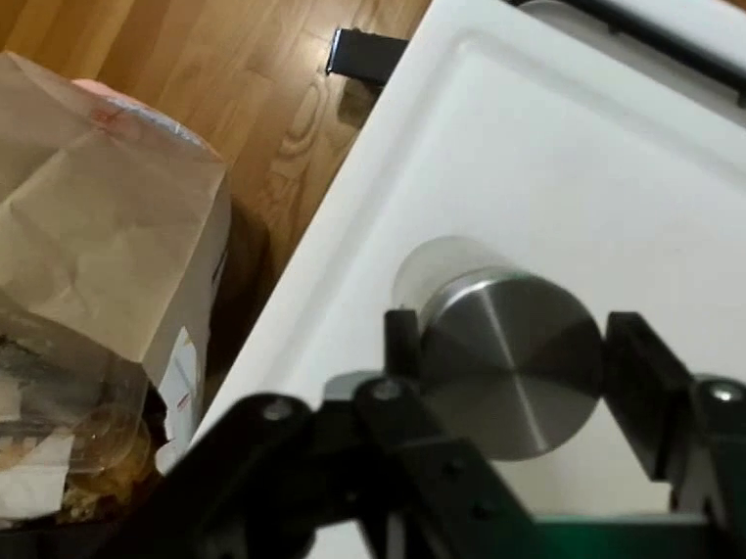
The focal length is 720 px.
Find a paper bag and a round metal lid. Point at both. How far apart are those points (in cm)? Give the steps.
Paper bag: at (69, 222), depth: about 43.6 cm
Round metal lid: at (516, 369), depth: about 16.4 cm
Gap in the image plane: about 22.6 cm
Depth gap = 43.6 - 16.4 = 27.2 cm
Straight-line distance = sqrt(gap in the image plane^2 + depth gap^2) = sqrt(22.6^2 + 27.2^2) = 35.4 cm
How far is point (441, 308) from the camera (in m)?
0.166
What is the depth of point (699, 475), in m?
0.105
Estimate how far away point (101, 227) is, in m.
0.452
